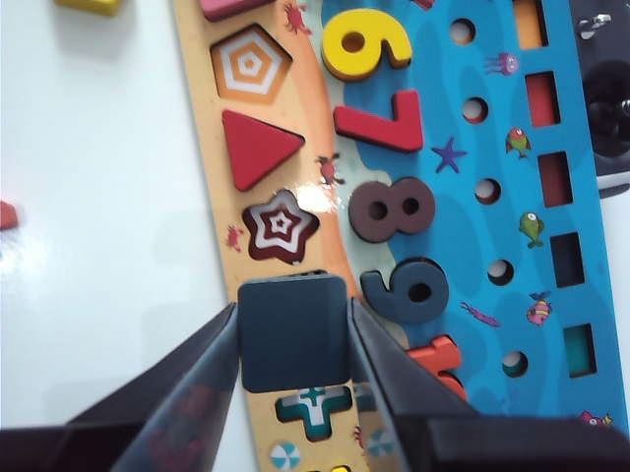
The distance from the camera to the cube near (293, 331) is 0.114 metres.
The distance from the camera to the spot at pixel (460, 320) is 0.217 metres.
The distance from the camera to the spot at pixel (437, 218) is 0.214 metres.
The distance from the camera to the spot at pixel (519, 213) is 0.217 metres.
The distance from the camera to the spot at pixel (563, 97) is 0.216 metres.
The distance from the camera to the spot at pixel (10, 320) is 0.195 metres.
